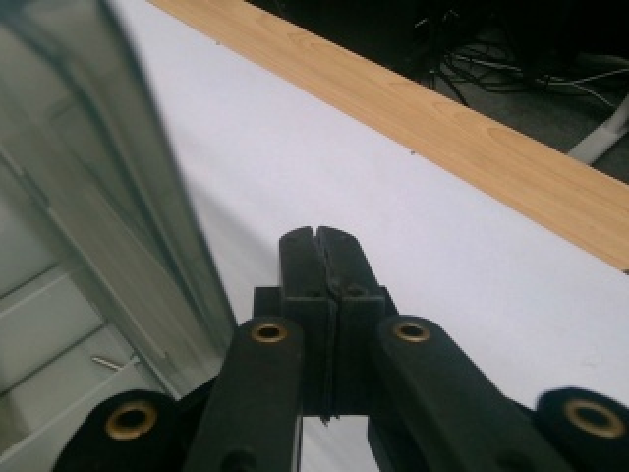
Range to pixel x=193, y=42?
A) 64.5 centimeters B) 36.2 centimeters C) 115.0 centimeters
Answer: B
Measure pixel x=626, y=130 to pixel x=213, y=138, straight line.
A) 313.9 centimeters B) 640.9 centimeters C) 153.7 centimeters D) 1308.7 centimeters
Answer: C
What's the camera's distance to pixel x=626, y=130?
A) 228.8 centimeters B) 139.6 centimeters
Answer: B
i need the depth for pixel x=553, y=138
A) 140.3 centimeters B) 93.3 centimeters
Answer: A
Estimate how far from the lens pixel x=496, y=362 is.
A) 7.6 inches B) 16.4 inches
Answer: A
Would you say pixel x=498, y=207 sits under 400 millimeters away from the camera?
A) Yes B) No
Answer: A
